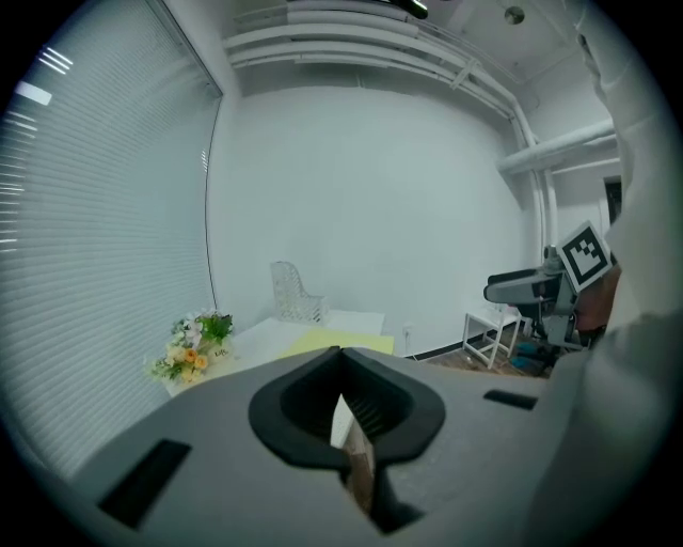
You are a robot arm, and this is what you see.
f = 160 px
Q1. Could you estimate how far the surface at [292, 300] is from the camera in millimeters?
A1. 779

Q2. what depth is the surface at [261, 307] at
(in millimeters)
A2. 1149

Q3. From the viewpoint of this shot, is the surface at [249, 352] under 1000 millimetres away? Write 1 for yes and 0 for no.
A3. 1

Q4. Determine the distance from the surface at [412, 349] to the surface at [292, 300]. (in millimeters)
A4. 1202

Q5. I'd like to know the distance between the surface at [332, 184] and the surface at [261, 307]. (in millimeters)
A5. 1083

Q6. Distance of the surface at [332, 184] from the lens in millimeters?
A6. 1131

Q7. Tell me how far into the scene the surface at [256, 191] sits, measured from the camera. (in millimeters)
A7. 1079

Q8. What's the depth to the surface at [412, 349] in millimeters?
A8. 1324

